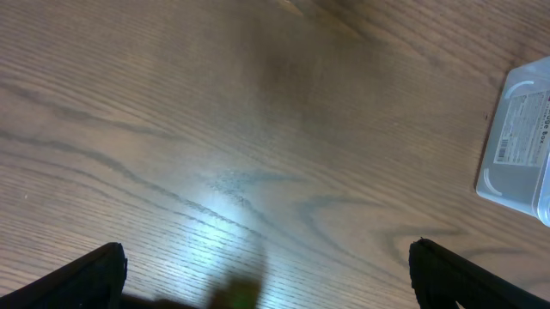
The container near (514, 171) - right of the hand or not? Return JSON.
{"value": true}
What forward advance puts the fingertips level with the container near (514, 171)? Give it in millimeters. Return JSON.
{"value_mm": 176}
